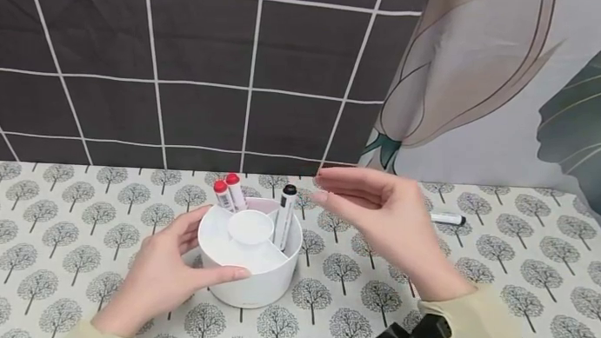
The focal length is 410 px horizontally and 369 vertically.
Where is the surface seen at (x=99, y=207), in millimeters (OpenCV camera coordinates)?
(-302, 64, 575)

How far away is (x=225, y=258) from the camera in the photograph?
42.5 centimetres

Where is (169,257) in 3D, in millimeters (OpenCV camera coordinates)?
(-134, 101, 398)

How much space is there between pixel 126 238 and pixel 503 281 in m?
0.516

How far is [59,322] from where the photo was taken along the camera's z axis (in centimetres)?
43.8

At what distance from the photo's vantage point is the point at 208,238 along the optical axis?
43.9cm

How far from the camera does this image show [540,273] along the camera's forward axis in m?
0.593

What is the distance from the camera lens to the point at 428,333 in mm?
365

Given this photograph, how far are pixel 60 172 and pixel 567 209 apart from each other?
794 millimetres

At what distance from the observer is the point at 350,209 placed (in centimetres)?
39.9

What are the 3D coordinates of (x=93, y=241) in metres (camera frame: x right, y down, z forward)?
(-0.289, 0.112, 0.529)

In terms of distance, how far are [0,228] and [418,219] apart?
0.548 m

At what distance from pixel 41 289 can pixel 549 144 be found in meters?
0.739

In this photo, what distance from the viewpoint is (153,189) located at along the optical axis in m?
0.618

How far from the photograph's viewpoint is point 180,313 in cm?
47.3

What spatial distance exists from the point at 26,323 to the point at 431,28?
0.626 m

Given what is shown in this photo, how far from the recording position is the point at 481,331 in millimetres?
358

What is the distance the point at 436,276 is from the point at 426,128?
296mm
